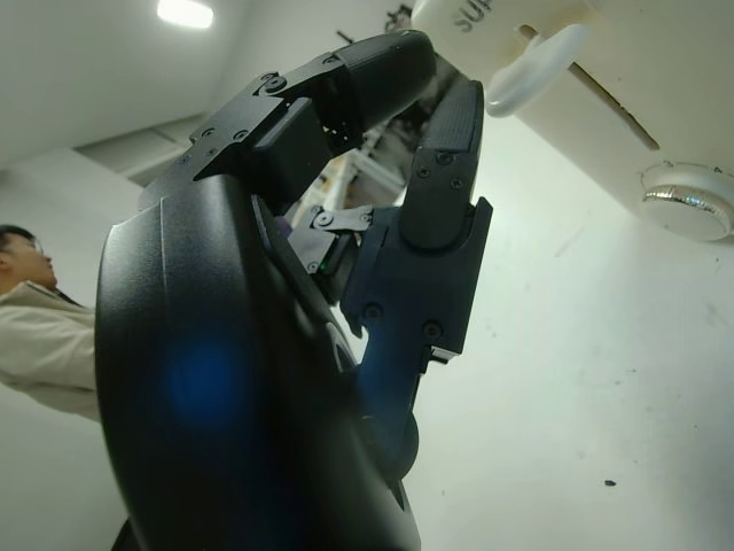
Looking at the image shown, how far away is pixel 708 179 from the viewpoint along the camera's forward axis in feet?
0.436

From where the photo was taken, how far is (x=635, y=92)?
4.81 inches

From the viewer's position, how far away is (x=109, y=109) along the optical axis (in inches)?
119.03

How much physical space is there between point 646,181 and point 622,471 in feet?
0.458

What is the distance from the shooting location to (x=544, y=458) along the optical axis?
19.8 cm

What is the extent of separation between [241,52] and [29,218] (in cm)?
257.9

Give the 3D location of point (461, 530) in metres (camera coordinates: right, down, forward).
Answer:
(0.068, 0.173, 0.221)

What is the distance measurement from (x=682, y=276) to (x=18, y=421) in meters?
3.003

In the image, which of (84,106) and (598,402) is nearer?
(598,402)

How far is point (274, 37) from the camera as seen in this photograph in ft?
11.789

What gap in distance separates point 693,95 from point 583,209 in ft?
0.492

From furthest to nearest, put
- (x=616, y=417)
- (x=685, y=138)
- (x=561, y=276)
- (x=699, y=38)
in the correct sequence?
1. (x=561, y=276)
2. (x=616, y=417)
3. (x=685, y=138)
4. (x=699, y=38)

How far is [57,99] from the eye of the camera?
259.9 cm

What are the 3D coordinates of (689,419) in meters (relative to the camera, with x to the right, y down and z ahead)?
(0.151, 0.070, 0.151)

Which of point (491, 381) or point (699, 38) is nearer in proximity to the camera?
point (699, 38)

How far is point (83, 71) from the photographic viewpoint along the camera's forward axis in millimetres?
2589

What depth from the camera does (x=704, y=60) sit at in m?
0.098

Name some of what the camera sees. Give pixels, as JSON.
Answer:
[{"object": "ceiling lamp", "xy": [184, 13]}]
